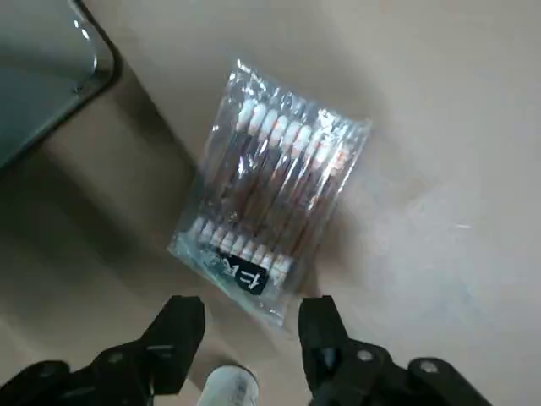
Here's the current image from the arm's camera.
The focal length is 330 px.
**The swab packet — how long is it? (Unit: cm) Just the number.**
11.2

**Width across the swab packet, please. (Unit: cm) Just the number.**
7.3

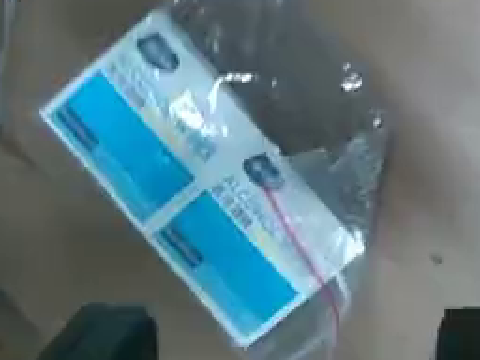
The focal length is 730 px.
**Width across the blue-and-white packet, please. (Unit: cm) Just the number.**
11.2

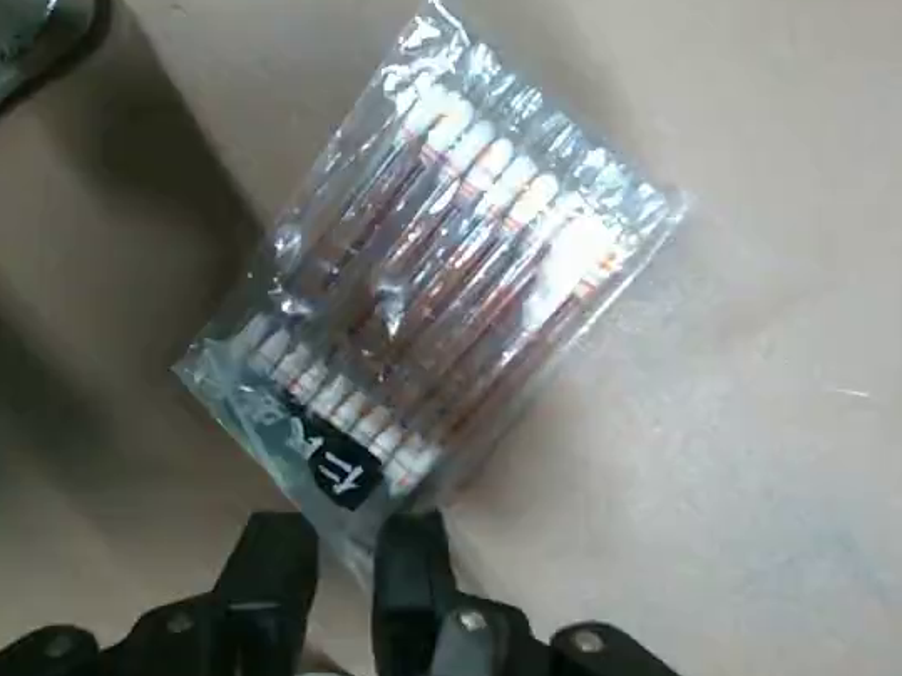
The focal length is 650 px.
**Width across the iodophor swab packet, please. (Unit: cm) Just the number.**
7.2

